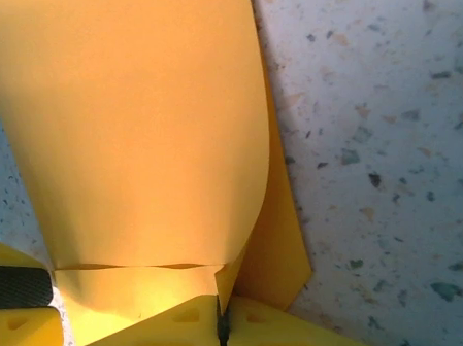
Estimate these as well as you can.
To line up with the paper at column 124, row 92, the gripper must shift left.
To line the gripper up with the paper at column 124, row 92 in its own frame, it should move 2.3 cm left and 4.6 cm up.
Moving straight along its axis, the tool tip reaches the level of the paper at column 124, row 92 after 2.4 cm.
